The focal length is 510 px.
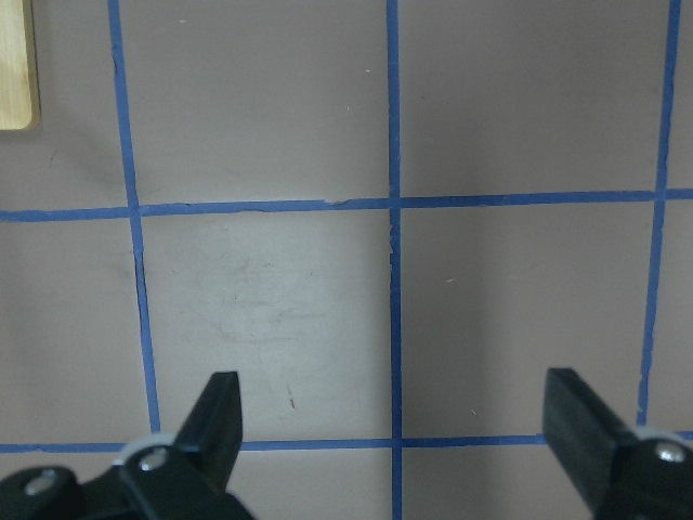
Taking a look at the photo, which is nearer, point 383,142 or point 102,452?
point 383,142

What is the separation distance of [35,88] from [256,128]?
197 mm

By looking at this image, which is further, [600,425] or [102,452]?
[102,452]

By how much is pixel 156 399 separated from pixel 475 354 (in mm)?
314

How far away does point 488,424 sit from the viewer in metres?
0.50

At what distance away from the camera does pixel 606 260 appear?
18.38 inches

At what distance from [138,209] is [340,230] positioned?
0.612 feet

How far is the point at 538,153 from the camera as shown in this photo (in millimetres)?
451

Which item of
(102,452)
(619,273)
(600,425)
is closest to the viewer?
(600,425)

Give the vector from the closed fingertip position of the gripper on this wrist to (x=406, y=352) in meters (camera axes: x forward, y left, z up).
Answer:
(0.326, -0.037, -0.052)

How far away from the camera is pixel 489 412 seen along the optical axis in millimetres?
494

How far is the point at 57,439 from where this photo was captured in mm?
505

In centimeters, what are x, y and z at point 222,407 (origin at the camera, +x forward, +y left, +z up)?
(12.5, 3.3, -3.7)

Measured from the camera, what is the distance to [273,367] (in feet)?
1.60

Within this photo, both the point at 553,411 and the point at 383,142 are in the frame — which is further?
the point at 383,142

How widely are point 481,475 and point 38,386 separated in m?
0.45

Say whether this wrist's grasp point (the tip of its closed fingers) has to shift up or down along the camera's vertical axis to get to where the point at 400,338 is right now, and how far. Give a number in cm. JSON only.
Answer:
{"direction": "down", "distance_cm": 3.8}

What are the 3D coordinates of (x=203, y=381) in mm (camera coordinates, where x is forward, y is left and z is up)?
(493, 148, -120)

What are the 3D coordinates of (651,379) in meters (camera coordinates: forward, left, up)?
(0.486, -0.285, -0.117)

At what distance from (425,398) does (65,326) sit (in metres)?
0.35

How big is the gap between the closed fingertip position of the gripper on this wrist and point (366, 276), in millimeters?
314

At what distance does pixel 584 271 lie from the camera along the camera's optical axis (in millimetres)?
469

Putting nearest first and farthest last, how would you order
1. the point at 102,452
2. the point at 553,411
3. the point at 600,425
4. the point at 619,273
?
the point at 600,425, the point at 553,411, the point at 619,273, the point at 102,452

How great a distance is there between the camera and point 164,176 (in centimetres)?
45.9

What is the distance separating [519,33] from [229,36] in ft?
0.82

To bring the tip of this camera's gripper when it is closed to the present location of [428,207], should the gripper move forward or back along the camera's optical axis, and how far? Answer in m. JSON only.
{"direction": "forward", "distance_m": 0.302}

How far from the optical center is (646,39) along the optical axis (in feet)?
1.42
